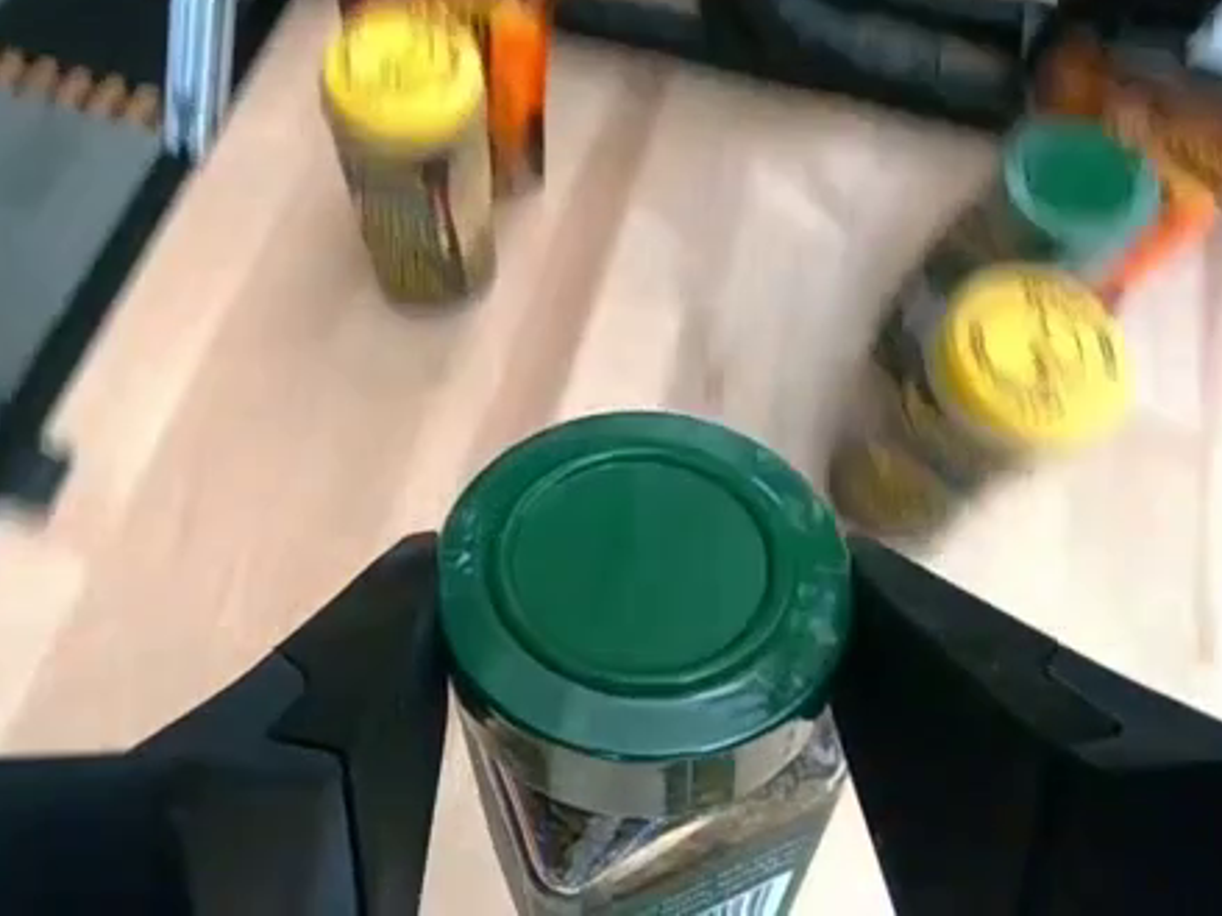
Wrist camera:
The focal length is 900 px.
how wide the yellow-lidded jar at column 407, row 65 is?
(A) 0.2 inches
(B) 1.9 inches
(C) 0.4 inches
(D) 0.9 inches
(B) 1.9 inches
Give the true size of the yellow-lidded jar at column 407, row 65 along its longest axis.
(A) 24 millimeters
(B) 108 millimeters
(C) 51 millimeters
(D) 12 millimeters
(B) 108 millimeters
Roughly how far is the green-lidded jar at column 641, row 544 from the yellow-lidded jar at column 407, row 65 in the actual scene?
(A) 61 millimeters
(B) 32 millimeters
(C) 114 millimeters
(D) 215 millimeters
(D) 215 millimeters
